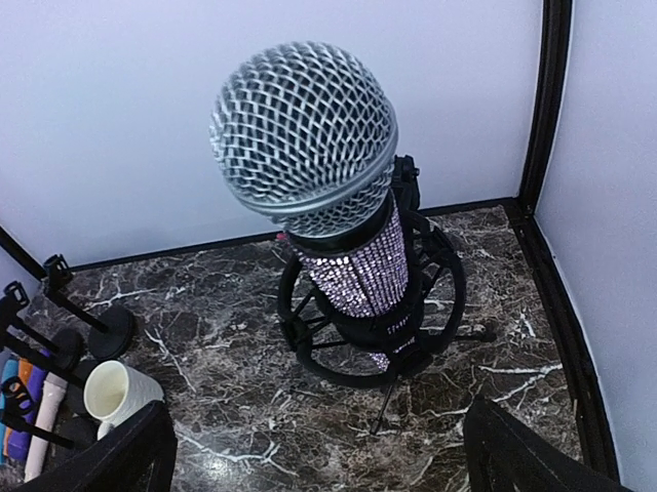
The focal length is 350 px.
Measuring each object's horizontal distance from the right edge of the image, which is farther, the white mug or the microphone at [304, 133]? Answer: the white mug
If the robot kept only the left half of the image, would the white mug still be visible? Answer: yes
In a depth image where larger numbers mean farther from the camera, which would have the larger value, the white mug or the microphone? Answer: the white mug
